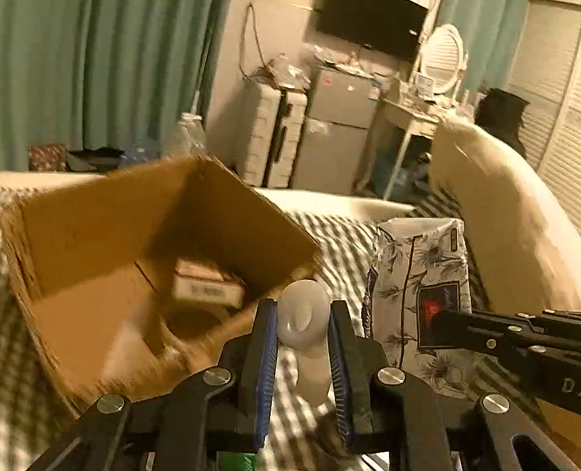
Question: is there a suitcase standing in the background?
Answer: yes, by the back wall

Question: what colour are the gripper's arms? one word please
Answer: black

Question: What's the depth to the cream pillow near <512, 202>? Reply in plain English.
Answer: The camera is 41.4 cm from the cream pillow near <512, 202>.

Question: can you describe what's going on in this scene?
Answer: a black gripper is holding a pale, rounded object above a bed with a checked cover. an open cardboard box with a few things inside sits on the left, and a patterned pouch is on the right. behind the bed are curtains, a suitcase, a small fridge and a table with a mirror.

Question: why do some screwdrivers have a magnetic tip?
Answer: it holds the screw on the tip so it's easier to get it started.

